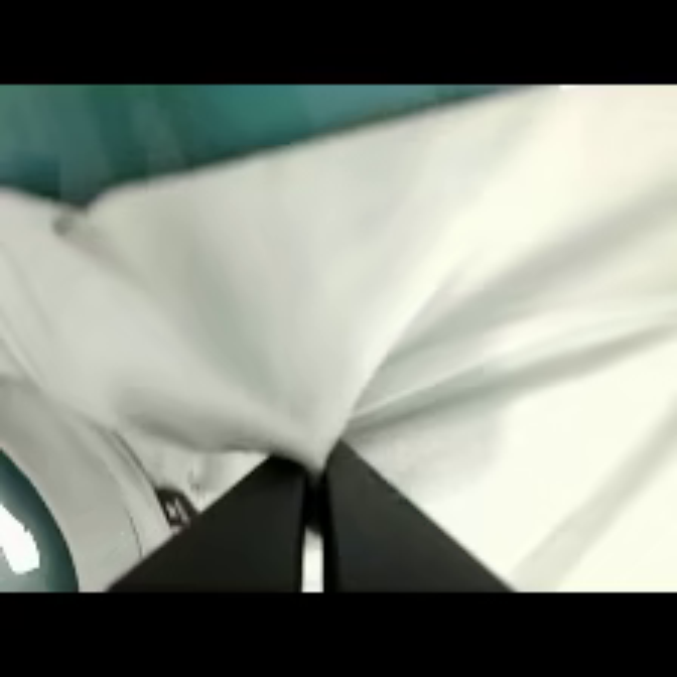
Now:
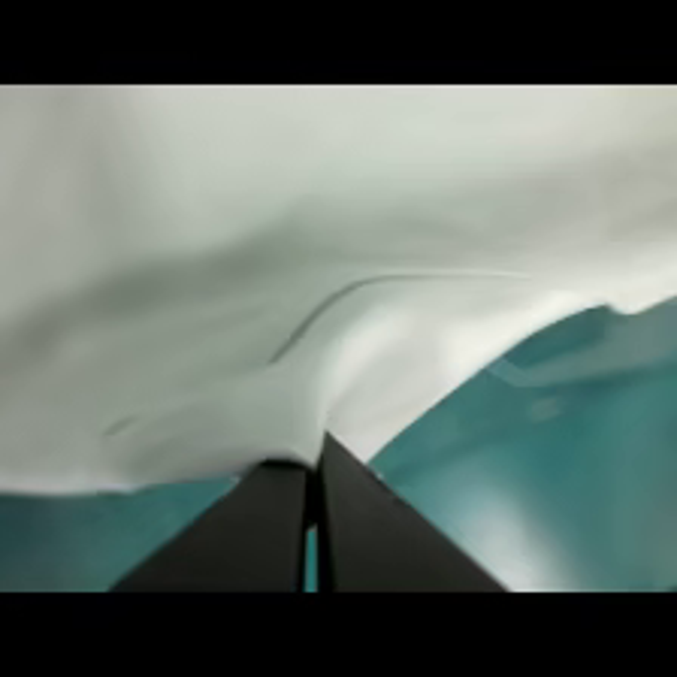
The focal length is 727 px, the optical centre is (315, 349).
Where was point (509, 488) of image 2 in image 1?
out of view
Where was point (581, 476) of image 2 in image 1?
out of view
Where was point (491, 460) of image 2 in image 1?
out of view
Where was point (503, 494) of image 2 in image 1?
out of view
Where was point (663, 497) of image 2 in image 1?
out of view
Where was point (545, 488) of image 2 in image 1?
out of view
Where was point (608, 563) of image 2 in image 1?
out of view
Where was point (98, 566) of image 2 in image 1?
out of view
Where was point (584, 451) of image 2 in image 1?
out of view
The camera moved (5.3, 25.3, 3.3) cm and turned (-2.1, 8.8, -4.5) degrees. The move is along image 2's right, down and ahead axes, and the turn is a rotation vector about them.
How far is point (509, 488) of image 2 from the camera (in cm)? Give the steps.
In image 1: out of view, so can't triangulate
Depth by eye ≈ 45.3 cm
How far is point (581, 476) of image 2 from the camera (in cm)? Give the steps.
In image 1: out of view, so can't triangulate
Depth by eye ≈ 48.4 cm
